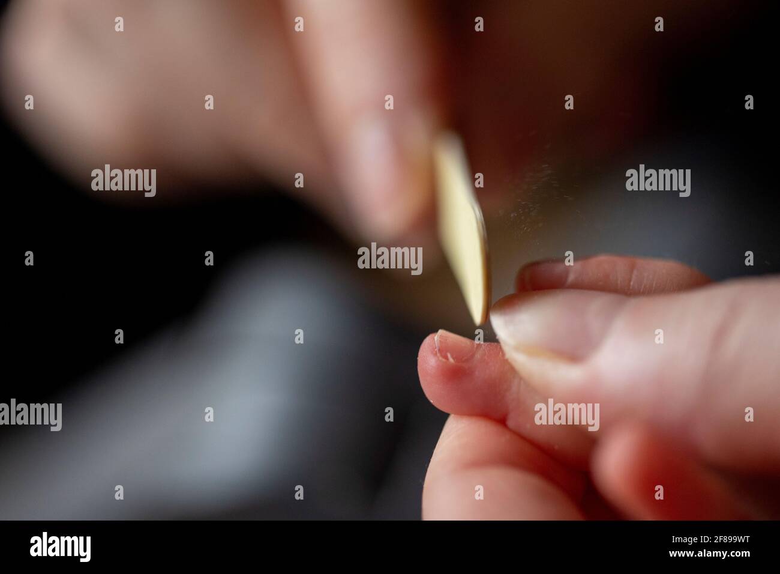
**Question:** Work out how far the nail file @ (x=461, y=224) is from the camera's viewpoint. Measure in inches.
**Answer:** 4in

